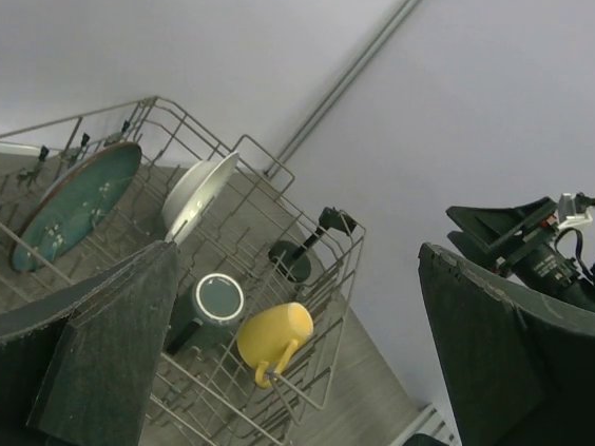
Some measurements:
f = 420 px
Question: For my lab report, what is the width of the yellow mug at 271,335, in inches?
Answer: Roughly 4.8 in

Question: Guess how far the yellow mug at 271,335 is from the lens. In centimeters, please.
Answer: Roughly 61.1 cm

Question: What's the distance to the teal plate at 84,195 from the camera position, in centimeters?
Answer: Roughly 56.4 cm

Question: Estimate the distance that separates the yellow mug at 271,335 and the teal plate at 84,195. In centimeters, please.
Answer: Roughly 33.0 cm

